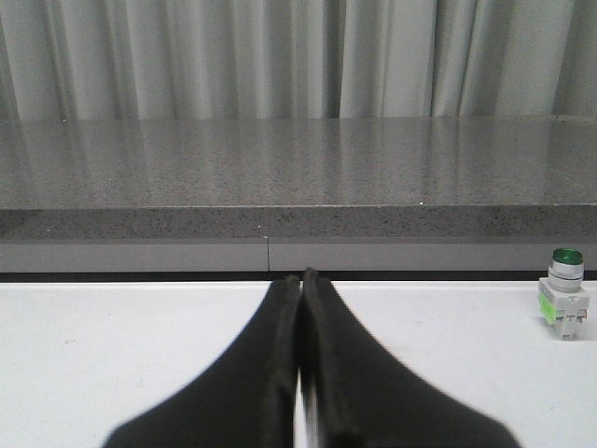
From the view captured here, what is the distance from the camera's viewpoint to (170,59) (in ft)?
3.634

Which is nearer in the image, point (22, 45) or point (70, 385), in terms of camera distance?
point (70, 385)

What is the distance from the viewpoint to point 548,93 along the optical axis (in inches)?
43.16

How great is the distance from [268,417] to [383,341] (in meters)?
0.399

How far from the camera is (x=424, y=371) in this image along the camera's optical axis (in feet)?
1.306

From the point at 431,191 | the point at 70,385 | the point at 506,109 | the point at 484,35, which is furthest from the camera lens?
the point at 506,109

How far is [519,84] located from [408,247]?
2.583 ft

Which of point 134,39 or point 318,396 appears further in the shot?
point 134,39

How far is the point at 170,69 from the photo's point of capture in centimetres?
111.6

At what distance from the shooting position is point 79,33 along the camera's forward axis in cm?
107.2

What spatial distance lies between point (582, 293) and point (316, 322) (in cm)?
41.3

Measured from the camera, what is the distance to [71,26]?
105.9cm

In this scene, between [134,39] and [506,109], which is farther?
[506,109]

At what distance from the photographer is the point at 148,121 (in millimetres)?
1123

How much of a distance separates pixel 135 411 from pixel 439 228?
0.352 meters

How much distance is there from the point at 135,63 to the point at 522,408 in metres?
1.039

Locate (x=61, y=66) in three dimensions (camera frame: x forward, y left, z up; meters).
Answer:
(1.126, 0.581, 0.333)

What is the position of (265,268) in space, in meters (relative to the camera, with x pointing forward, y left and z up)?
(0.559, 0.042, -0.079)

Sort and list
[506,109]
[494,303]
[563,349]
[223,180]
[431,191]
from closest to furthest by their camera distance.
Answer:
1. [563,349]
2. [494,303]
3. [431,191]
4. [223,180]
5. [506,109]

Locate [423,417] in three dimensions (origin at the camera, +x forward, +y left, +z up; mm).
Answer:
(62, -17, -29)

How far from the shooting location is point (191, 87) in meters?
1.110

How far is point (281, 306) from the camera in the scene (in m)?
0.104

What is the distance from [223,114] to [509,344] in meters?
0.884
